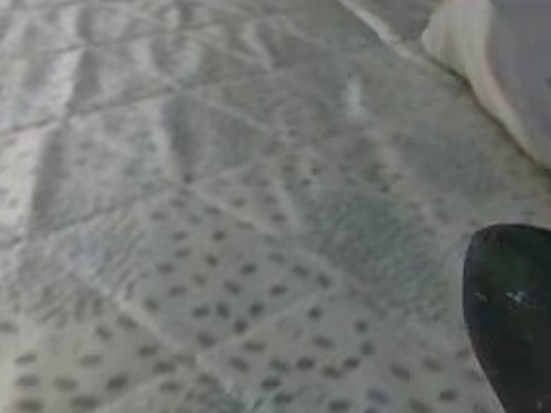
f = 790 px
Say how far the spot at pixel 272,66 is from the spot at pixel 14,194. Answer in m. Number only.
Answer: 0.282
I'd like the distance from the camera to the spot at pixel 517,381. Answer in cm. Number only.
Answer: 9.5
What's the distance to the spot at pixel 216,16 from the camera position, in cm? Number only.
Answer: 70.2
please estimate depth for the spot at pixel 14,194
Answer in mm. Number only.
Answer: 378
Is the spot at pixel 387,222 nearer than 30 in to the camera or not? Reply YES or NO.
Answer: YES
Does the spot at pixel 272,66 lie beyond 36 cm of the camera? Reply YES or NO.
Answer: YES
